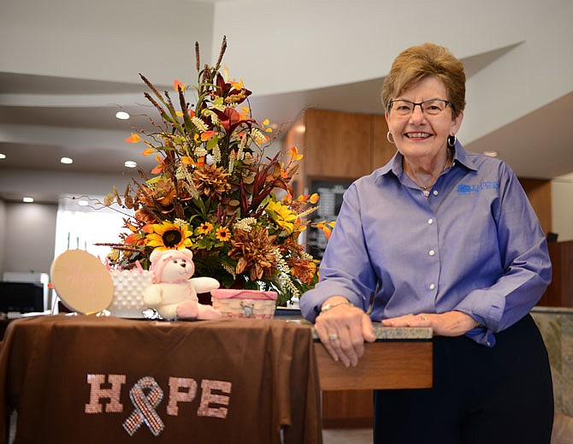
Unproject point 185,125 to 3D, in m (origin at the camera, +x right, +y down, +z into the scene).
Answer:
(-0.28, -0.27, 1.73)

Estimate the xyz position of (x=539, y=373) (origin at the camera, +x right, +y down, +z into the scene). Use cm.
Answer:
(54, 32, 133)

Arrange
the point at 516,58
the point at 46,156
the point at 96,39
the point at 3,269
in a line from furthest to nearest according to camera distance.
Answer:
the point at 3,269, the point at 46,156, the point at 96,39, the point at 516,58

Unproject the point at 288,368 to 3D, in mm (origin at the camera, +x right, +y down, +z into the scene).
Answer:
(3, 230, 979)

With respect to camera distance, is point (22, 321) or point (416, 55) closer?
point (22, 321)

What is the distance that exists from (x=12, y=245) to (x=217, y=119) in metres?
11.0

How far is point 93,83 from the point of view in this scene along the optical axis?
6.46m

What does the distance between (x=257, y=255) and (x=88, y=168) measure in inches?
343

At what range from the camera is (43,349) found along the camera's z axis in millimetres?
961

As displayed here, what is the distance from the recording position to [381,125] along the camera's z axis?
21.7ft

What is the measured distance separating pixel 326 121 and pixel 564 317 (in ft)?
9.96

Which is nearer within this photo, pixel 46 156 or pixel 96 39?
pixel 96 39

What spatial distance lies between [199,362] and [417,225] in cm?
65

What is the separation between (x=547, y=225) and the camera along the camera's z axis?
25.5 feet

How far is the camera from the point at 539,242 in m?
1.36

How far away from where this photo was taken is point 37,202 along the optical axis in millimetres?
11352

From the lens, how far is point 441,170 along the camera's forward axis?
59.1 inches

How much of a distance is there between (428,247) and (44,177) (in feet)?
31.2

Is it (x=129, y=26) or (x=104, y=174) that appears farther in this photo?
(x=104, y=174)

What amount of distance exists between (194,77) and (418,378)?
5792 mm

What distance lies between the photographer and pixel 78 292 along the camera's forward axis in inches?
45.4

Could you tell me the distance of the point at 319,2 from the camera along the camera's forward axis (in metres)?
5.80

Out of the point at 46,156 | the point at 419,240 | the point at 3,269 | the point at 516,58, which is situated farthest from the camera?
the point at 3,269
